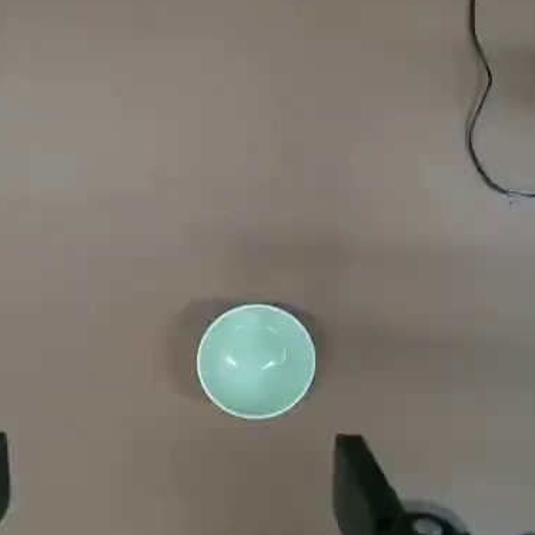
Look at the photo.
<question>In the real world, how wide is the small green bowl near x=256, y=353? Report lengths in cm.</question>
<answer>12.1 cm</answer>
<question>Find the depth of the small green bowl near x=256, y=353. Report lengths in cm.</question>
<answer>59.8 cm</answer>
